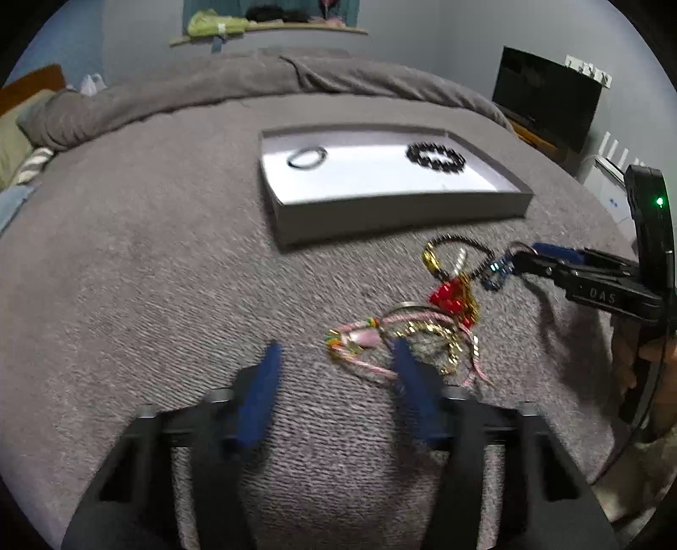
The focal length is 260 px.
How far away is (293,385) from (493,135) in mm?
712

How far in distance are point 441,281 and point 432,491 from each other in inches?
5.40

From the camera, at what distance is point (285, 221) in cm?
17.0

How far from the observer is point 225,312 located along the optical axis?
0.491ft

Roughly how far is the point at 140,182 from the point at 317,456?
37.6 centimetres

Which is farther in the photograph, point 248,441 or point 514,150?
point 514,150

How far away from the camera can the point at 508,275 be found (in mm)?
186

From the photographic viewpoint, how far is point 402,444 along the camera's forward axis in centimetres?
10.4

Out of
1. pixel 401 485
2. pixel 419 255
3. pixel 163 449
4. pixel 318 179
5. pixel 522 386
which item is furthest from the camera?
pixel 318 179

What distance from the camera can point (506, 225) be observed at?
237mm

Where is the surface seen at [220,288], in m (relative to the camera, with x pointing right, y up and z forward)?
(-0.079, -0.006, 0.163)

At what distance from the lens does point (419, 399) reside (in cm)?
8.0

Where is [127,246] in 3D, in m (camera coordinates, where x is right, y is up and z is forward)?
(-0.199, 0.031, 0.186)

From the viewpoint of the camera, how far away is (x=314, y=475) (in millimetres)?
93

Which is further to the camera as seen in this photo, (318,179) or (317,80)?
(317,80)

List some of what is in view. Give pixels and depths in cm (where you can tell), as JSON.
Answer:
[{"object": "black ring", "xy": [307, 158]}, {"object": "grey bed", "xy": [140, 262], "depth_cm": 17.4}, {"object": "grey tray", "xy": [398, 214], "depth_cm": 19.5}]

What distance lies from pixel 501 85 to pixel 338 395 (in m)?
1.885

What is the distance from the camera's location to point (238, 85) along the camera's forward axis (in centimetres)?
52.8
